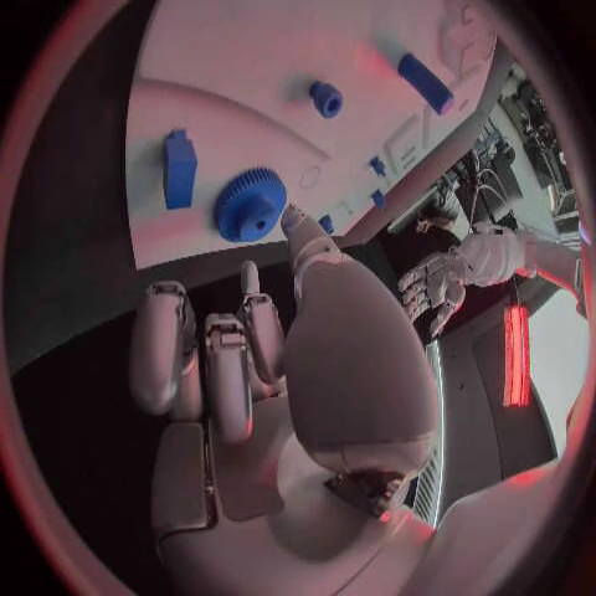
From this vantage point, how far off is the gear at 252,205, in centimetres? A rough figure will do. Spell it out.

eleven centimetres

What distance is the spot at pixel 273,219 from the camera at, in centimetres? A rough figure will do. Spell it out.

thirteen centimetres

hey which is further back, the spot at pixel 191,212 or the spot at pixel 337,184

the spot at pixel 337,184

